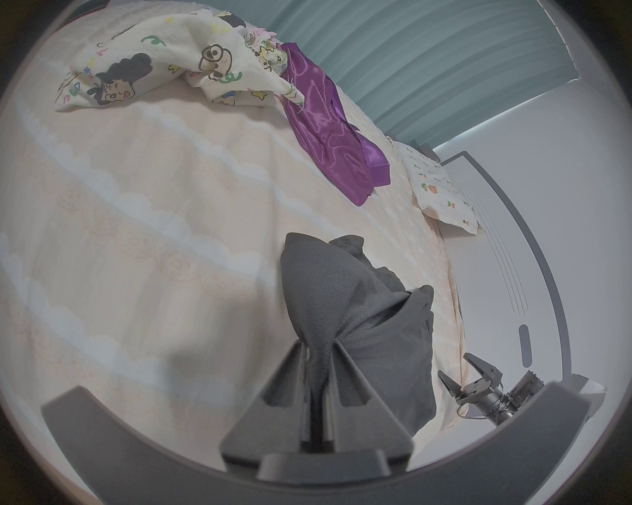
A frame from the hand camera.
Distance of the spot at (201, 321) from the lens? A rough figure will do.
3 in

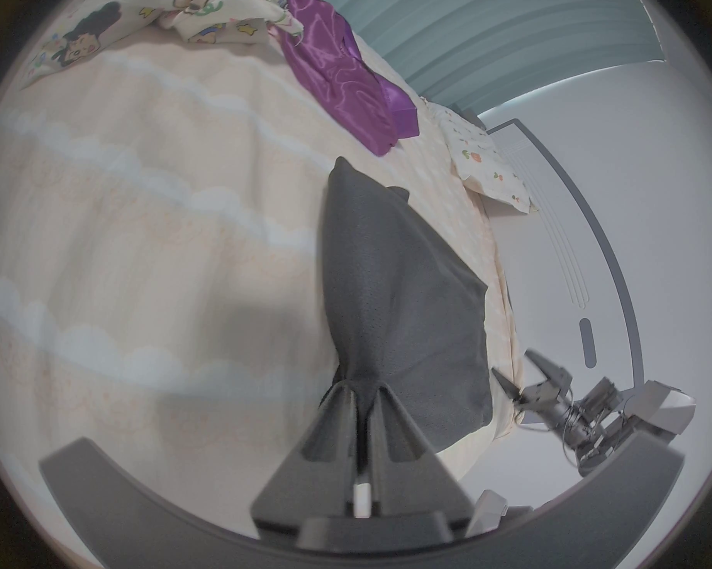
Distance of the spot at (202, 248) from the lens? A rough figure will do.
3 in

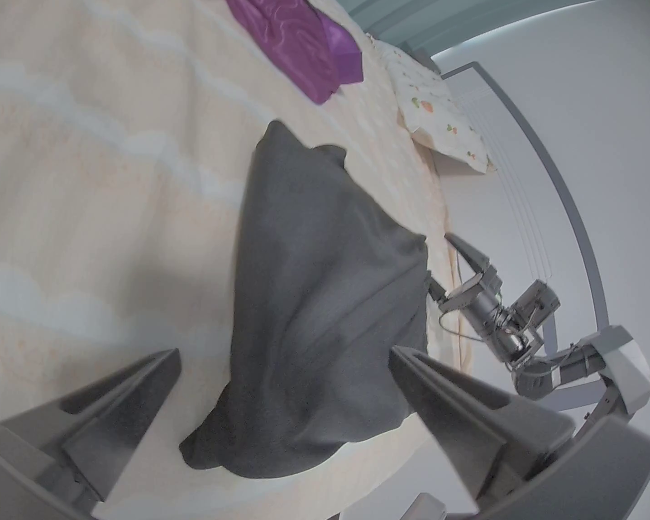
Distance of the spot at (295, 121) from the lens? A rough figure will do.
7 in

